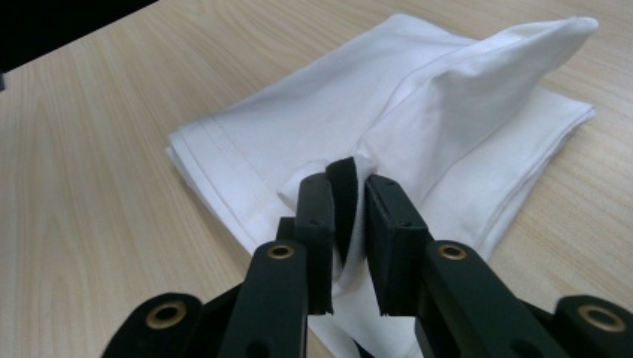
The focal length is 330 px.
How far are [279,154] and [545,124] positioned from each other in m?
0.13

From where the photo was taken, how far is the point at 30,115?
278mm

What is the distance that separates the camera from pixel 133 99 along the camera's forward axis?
10.34 inches

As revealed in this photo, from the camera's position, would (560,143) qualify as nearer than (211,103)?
Yes

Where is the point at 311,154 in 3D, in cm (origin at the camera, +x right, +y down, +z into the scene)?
(-0.2, -1.2, 15.3)

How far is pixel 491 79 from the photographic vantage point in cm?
13.0

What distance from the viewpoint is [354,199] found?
9.5cm

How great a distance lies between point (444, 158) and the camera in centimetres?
14.6

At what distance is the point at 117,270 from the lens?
173 millimetres

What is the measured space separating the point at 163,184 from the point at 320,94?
0.370 feet

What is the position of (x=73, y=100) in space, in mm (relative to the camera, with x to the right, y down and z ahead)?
(-209, -68, 278)

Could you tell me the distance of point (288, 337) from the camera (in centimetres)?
4.8

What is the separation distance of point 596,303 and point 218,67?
0.27 m

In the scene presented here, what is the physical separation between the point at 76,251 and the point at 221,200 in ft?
0.36

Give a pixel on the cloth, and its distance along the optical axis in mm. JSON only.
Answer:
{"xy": [299, 118], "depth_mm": 162}

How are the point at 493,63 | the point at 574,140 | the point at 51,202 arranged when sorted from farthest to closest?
the point at 51,202 → the point at 574,140 → the point at 493,63

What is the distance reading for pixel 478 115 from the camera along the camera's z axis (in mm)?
144

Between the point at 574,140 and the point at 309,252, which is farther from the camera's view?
the point at 574,140
